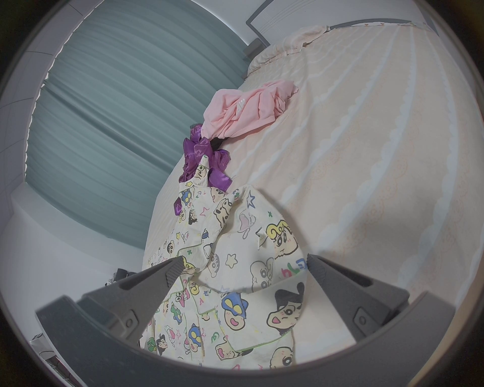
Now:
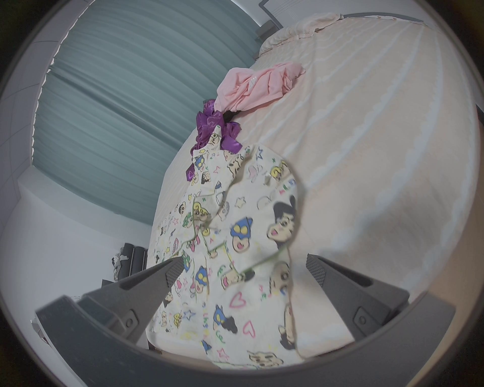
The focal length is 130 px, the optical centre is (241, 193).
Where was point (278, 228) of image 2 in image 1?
[281, 317]
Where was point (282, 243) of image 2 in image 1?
[285, 329]
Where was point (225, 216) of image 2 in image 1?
[216, 273]
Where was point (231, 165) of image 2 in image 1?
[217, 213]
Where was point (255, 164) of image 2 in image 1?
[246, 213]
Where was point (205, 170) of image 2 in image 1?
[192, 207]
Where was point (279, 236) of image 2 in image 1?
[282, 325]
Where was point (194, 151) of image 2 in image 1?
[181, 184]
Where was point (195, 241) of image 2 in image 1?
[185, 294]
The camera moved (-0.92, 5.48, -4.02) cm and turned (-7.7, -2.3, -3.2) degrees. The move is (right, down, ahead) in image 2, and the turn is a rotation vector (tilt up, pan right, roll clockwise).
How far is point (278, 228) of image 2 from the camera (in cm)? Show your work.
Same point in image 1: (281, 317)
Lens distortion: too large to triangulate
Estimated depth: about 13.4 cm
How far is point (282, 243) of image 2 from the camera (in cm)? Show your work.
Same point in image 1: (285, 329)
Lens distortion: too large to triangulate
Estimated depth: about 13.0 cm
